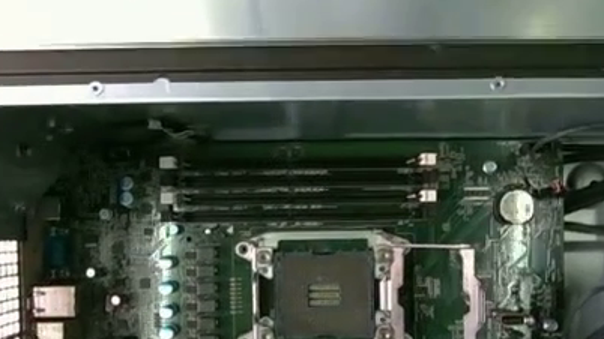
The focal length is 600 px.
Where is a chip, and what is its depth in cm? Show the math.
Pixel: (323, 288)
Endpoints: (275, 295), (373, 295)
Apparent size = 373 - 275 = 98 px
Real size ≈ 5.7 cm
Depth = focal length * real size / apparent size = 600 * 5.7 / 98 = 34.9 cm
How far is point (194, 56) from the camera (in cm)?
20.1
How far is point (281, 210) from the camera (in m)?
0.350
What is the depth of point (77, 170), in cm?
35.1
